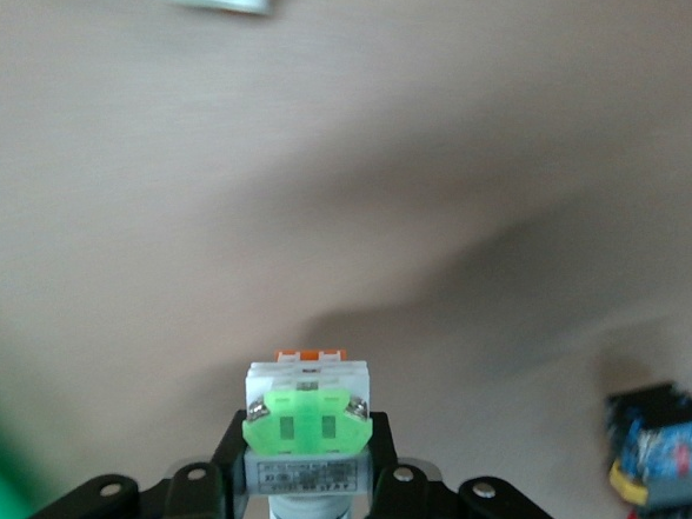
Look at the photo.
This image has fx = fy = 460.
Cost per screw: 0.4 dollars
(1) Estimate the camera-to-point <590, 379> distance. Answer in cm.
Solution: about 21.5 centimeters
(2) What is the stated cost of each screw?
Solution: Each screw costs 0.4 dollars.
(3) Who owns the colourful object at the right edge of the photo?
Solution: The photo can't tell us who owns it.
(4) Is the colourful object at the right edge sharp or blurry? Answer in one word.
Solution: Blurry
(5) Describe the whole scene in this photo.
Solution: A plain, pale surface fills most of the view, with soft shadows falling across it. At the bottom is a black mechanical part with screws, holding a white and bright green piece with a touch of orange on top. A blurry blue, black and yellow object sits at the right edge, and a patch of green shows in the lower left corner.
